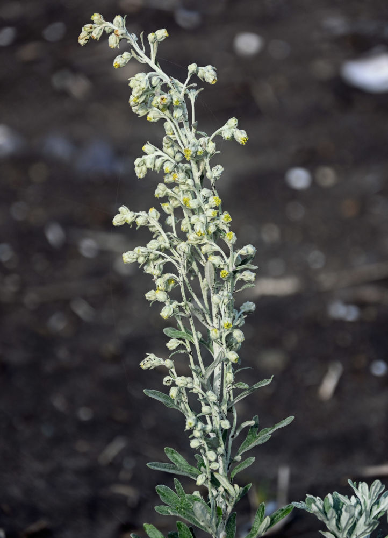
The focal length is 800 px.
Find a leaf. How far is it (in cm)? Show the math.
Pixel: (261, 434)
Opposite edges: (237, 451), (293, 416)
Span in pixels = sqrt((293 - 237)**2 + (451 - 416)**2) = 66 px
Physical span ~ 3.2 cm
Depth = focal length * physical span / span in pixels = 800 * 3.2 / 66 = 38.8 cm
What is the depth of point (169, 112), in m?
0.367
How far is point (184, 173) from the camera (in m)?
0.368
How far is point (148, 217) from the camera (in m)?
0.374
